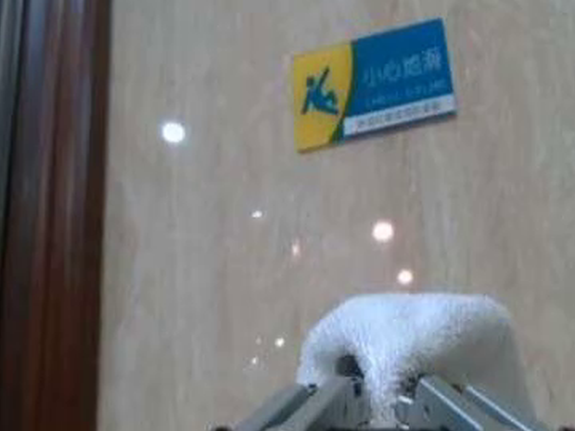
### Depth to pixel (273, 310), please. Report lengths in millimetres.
365 mm.

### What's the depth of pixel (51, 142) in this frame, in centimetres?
43.9 cm.

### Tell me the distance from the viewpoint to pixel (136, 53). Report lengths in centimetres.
45.0 cm.

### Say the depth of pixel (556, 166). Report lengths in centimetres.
32.7 cm.

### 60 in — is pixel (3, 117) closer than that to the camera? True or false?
True.

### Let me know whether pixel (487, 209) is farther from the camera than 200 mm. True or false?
True.

